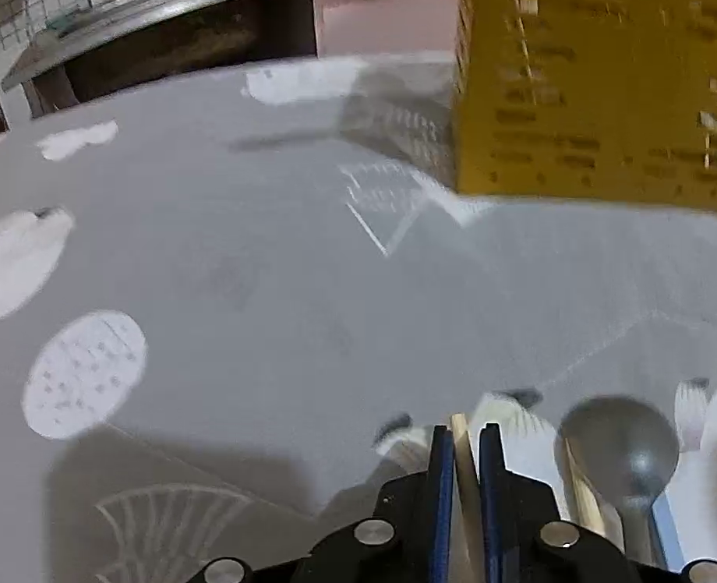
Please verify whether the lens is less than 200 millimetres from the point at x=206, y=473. Yes
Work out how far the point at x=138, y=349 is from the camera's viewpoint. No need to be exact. About 170 millimetres.
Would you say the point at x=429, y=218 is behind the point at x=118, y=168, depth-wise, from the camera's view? No
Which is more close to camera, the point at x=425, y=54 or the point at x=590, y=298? The point at x=590, y=298 is nearer.
